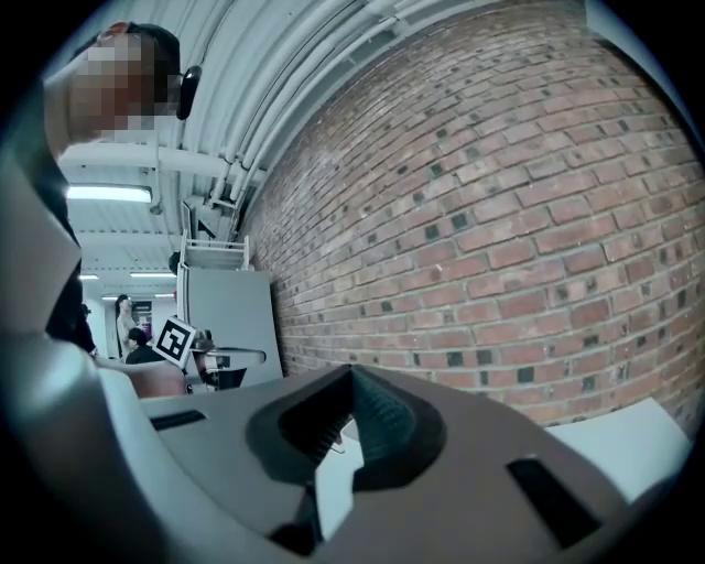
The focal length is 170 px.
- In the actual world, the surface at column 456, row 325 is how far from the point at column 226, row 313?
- 106.3cm
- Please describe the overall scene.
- The photo is a wide-angle indoor view with a large wall on the right and white pipes running along the ceiling. A person wearing a cap, whose face is pixelated, is close to the camera on the left, and other people are visible in the background. Part of a grey device with a dark recess occupies the foreground.
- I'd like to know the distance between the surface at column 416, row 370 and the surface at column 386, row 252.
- 38.0cm
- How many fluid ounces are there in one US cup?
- One US cup contains eight US fluid ounces.
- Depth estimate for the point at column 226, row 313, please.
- 78.5cm
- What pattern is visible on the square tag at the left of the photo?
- The tag bears a blocky black-and-white pattern resembling a fiducial marker.
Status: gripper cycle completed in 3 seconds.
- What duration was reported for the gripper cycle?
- 3 seconds.
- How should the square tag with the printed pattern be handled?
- By its edges, keeping the print unobstructed.
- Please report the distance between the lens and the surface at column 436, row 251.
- 41.7cm
